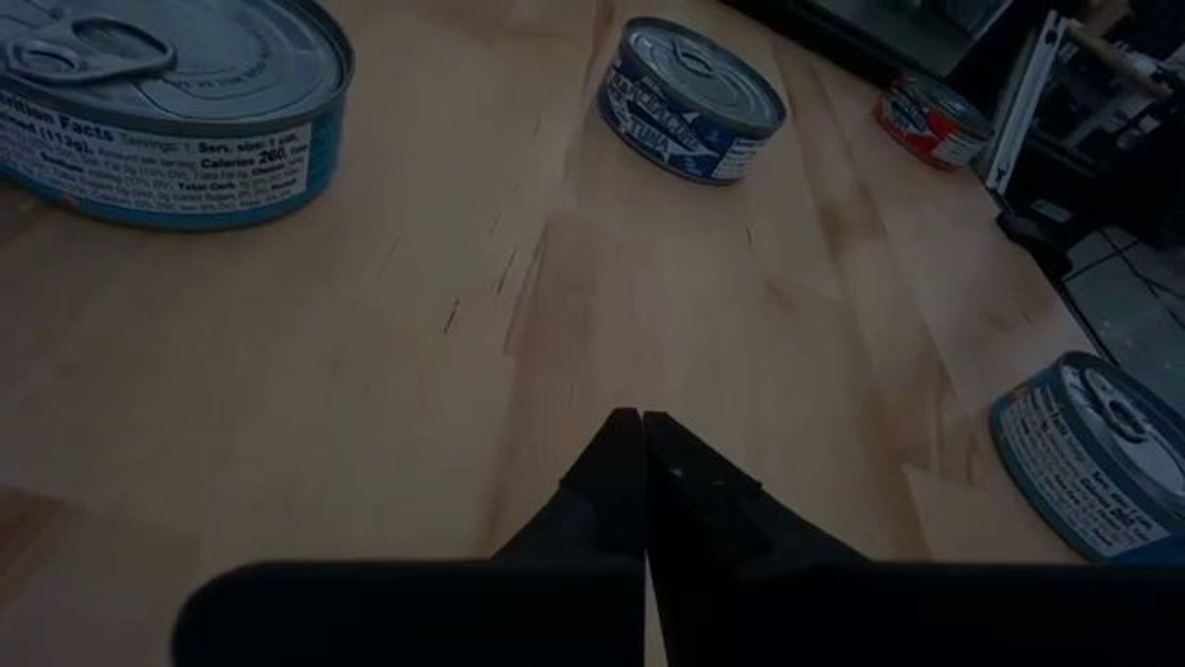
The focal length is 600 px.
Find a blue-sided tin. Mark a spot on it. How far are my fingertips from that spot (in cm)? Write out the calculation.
Where the fingertips would meet: at (652, 443), depth ≈ 11.0 cm
Blue-sided tin: at (689, 102), depth ≈ 24.8 cm
Forward = object depth - fingertip depth = 24.8 - 11.0 = 13.8 cm
Right of the fingertips ≈ 2.8 cm
Down from the fingertips ≈ -11.7 cm
Distance = sqrt(forward^2 + right^2 + down^2) = sqrt(13.8^2 + 2.8^2 + (-11.7)^2) = 18.3 cm
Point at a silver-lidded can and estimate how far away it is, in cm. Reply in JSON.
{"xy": [174, 95], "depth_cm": 13.4}
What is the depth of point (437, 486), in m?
0.132
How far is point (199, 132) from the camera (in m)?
0.129
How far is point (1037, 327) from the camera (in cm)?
33.5
